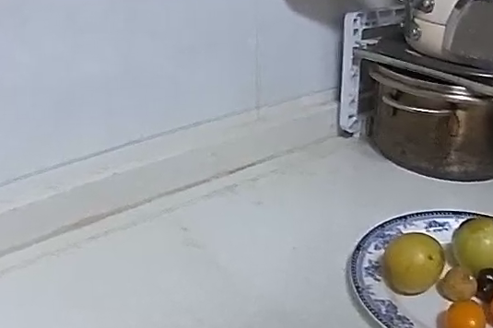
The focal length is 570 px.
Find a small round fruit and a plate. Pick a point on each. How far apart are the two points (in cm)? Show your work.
Small round fruit: pixel (415, 255), depth ≈ 40.6 cm
Plate: pixel (409, 318), depth ≈ 39.6 cm
Gap across the image ≈ 4.7 cm
Depth gap = 40.6 − 39.6 = 1.0 cm
Distance = √(gap across the image² + depth gap²) = √(4.7² + 1.0²) = 4.8 cm
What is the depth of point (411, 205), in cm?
55.6
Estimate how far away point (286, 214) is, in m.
0.551
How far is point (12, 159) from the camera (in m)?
0.496
